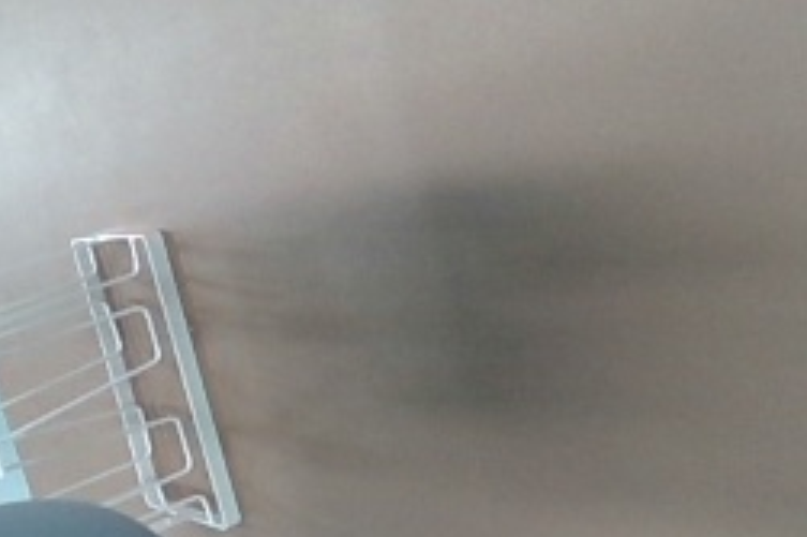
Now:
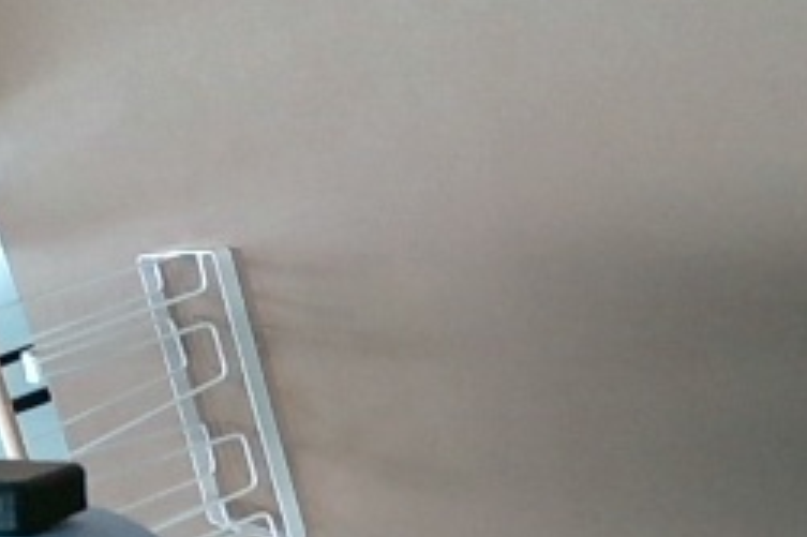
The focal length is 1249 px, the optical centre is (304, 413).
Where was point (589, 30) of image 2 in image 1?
[499, 15]
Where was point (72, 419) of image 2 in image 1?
[10, 401]
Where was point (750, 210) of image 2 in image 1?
[654, 193]
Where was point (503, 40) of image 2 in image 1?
[417, 24]
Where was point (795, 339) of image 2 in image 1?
[698, 319]
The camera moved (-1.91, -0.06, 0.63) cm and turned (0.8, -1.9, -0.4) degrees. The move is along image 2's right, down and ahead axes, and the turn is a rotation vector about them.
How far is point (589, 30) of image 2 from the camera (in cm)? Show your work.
Match in image 1: (499, 15)
Lens distortion: small
Corrected for the turn = (499, 15) rotated by (-0.8, 1.9, 0.4) degrees = (543, 33)
Disparity in x = 543 − 589 = -46 px
Pixels from centre = 543 − 304 = 239 px
Depth = (focal length × move right − pixels from centre × move ahead) / disparity = (1249 × (-1.91) − 239 × 0.63) / (-46) = (-2385.59 − 150.57) / (-46) = -2536.16 / (-46) = 55.1 cm
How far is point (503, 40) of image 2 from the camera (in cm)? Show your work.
Match in image 1: (417, 24)
Lens distortion: small
Corrected for the turn = (417, 24) rotated by (-0.8, 1.9, 0.4) degrees = (461, 43)
Disparity in x = 461 − 503 = -42 px
Pixels from centre = 461 − 304 = 157 px
Depth = (focal length × move right − pixels from centre × move ahead) / disparity = (1249 × (-1.91) − 157 × 0.63) / (-42) = (-2385.59 − 98.91) / (-42) = -2484.5 / (-42) = 59.2 cm
